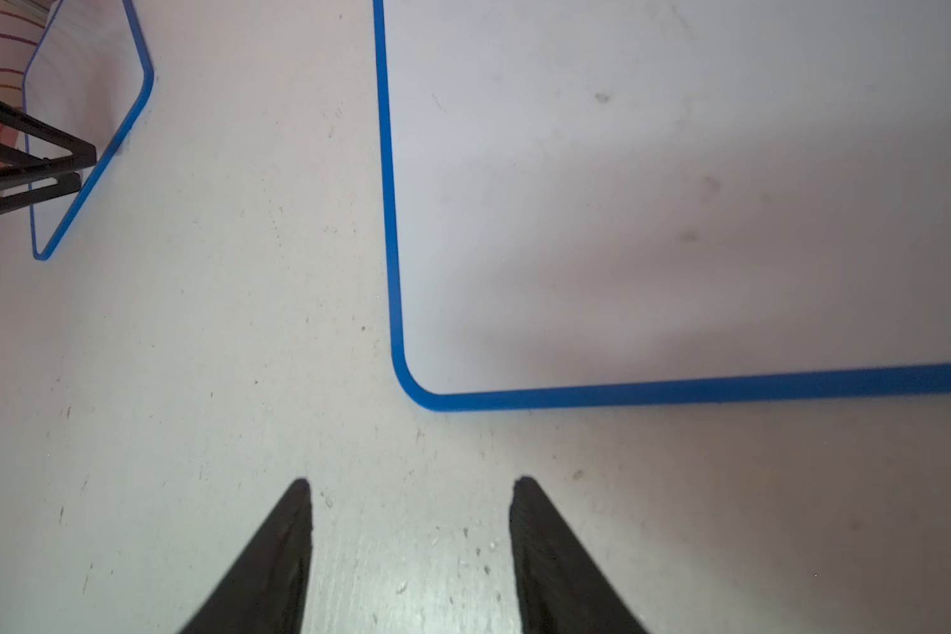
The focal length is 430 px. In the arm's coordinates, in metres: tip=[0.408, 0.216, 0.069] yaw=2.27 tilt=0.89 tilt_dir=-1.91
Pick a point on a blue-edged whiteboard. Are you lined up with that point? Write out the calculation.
Blue-edged whiteboard: at (712, 86)
Spot straight below the gripper: (511, 463)
Gap right in the picture ≈ 0.073 m
Gap up in the picture ≈ 0.107 m
Picture right, in the arm's axes = (cos(yaw), sin(yaw)) = (cos(2.27), sin(2.27)) = (-0.644, 0.765)
Picture up, in the arm's axes = (-sin(yaw), cos(yaw)) = (-0.765, -0.644)
Move = gap right * picture right + gap up * picture up = 0.073 * (-0.644, 0.765) + 0.107 * (-0.765, -0.644) = (-0.129, -0.013) m
Target = tip + move = (0.408, 0.216) + (-0.129, -0.013) = (0.279, 0.203) m
Length of the move = sqrt((-0.129)^2 + (-0.013)^2) = 0.130 m
Lined up (within 0.02 m)? 0.130 >= 0.02, so no
